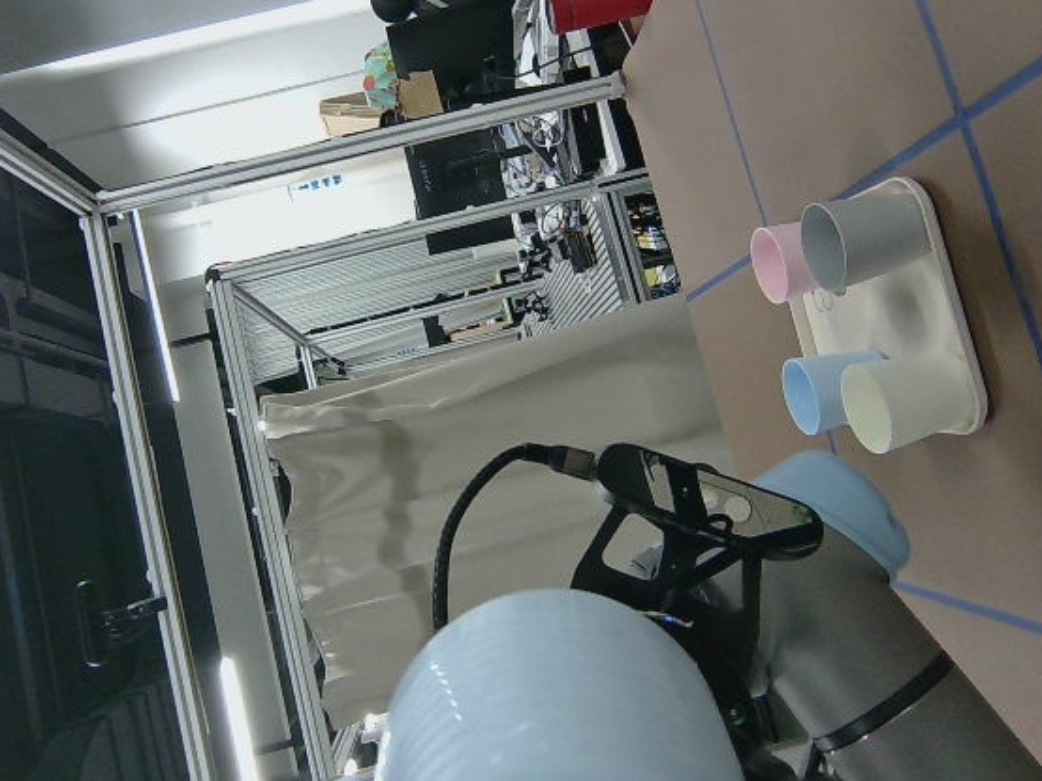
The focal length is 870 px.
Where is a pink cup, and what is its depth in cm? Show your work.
Pixel: (775, 249)
Edge pixels: (771, 226), (791, 298)
Span in the image = √((791 − 771)² + (298 − 226)²) = 75 px
True span ≈ 7.1 cm
Depth = focal length × true span / span in the image = 870 × 7.1 / 75 = 82.4 cm
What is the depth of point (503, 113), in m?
1.448
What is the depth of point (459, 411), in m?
1.972
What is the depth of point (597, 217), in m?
2.093
